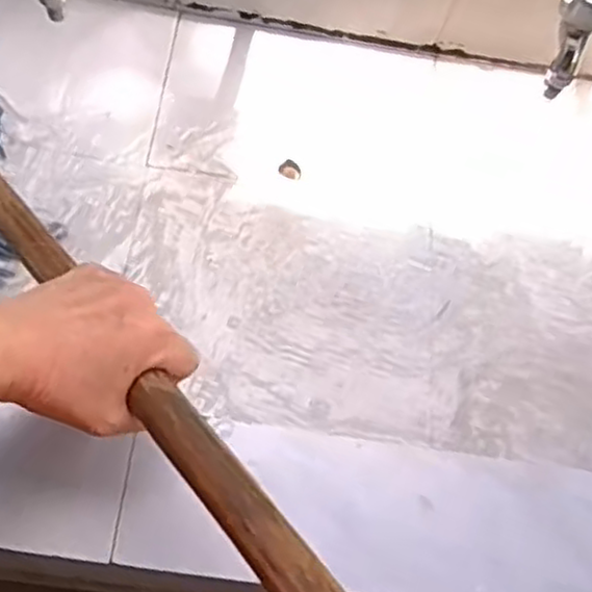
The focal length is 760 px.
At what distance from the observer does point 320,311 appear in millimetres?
726

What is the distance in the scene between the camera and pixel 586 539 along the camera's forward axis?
486mm

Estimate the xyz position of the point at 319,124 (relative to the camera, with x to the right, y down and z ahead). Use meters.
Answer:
(0.026, -0.187, 0.818)

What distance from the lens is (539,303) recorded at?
75.6 centimetres

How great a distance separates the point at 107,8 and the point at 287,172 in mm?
286

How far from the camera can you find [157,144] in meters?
0.78

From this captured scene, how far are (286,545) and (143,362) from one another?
11.8 centimetres

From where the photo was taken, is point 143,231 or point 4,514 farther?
point 143,231

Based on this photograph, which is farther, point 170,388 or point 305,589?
point 170,388

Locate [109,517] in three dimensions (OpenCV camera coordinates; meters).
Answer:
(-0.109, 0.129, 0.451)

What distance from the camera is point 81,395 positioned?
0.37 meters

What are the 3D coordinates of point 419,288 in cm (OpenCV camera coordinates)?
(12.1, -0.8, 75.3)

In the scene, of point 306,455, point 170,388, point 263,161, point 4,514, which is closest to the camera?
point 170,388

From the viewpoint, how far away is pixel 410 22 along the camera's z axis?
2.657ft

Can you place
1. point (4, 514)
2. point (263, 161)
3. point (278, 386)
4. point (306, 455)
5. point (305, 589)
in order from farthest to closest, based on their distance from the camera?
point (263, 161)
point (278, 386)
point (306, 455)
point (4, 514)
point (305, 589)

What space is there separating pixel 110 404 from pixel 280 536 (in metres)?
0.11

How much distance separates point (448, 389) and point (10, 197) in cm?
42.3

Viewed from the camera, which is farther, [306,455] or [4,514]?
[306,455]

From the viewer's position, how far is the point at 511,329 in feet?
2.43

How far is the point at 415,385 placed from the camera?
0.71 metres

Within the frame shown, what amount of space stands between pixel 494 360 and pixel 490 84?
0.33 metres

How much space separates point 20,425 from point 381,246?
41.7 cm

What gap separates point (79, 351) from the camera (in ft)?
1.20
